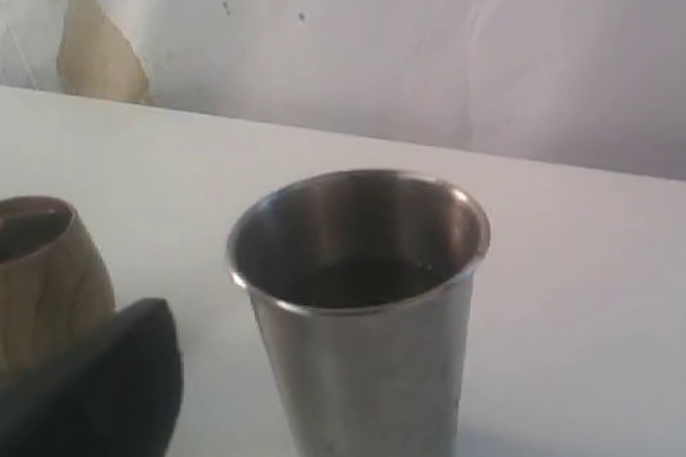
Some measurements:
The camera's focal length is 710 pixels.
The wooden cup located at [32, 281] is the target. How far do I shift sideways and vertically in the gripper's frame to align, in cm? 19 cm left, 9 cm down.
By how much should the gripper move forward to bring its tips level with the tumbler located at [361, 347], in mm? 84 mm.
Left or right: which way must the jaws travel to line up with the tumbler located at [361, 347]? Left.
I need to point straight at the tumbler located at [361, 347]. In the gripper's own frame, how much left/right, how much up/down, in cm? 2 cm left, 5 cm down.
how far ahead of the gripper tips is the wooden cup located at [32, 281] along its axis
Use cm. 20 cm.
